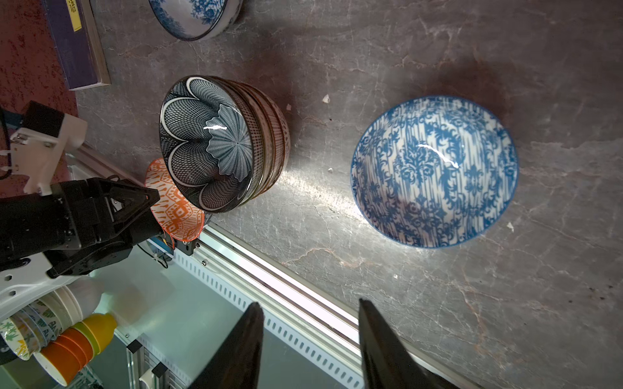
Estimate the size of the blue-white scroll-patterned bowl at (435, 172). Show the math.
Actual span: about 11.6 cm
Opposite edges: (421, 97), (446, 247)
Apparent span = sqrt((446 - 421)^2 + (247 - 97)^2) = 152 px
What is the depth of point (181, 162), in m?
0.229
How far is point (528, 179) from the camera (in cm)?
19.6
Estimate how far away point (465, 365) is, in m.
0.267
